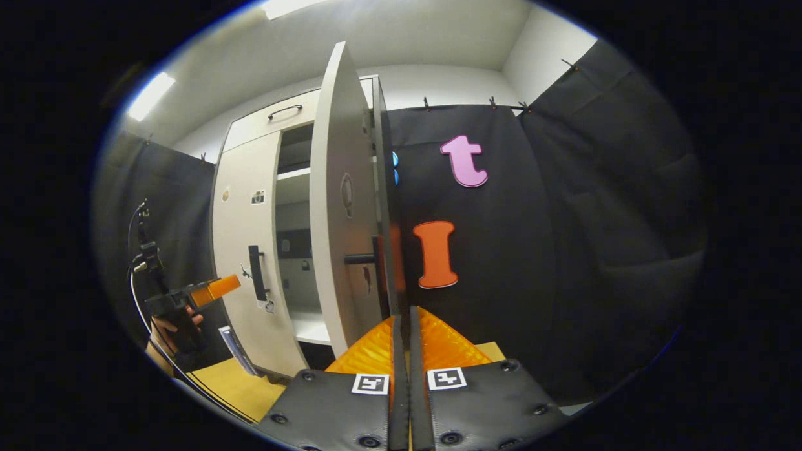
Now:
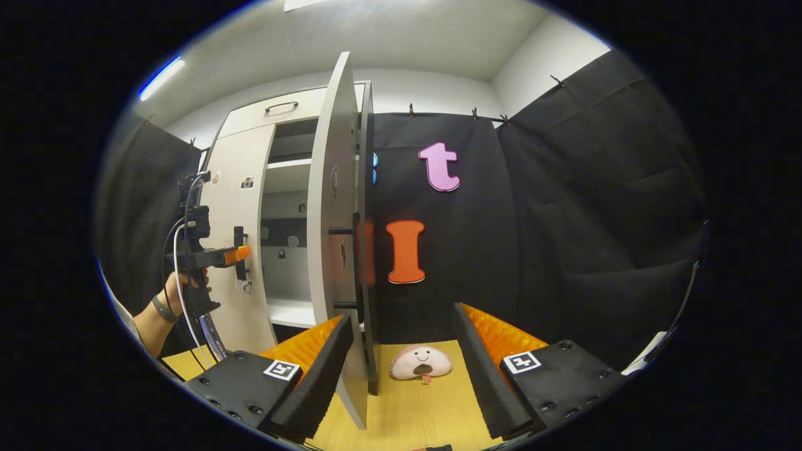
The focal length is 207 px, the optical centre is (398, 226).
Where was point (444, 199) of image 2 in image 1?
[472, 196]
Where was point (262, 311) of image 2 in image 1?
[285, 331]
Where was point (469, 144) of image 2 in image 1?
[492, 135]
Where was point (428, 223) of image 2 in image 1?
[457, 223]
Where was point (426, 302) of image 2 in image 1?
[460, 305]
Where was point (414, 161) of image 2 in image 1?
[437, 157]
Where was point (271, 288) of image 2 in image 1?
[297, 303]
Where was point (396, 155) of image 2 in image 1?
[417, 152]
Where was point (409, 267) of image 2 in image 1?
[440, 271]
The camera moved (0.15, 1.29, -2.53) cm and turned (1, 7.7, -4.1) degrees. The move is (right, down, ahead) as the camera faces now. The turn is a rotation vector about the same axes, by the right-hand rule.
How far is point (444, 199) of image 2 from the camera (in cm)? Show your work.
In image 1: (472, 196)
Lens distortion: small
With the camera's turn undone = (472, 196) rotated by (-1, -7.7, 4.1) degrees = (444, 205)
Disparity in y = 205 − 199 = 6 px, too small to triangulate
Depth by eye ≈ 44.5 cm
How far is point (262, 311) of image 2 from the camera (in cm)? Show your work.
In image 1: (285, 331)
Lens distortion: too large to triangulate
Depth by eye ≈ 18.2 cm
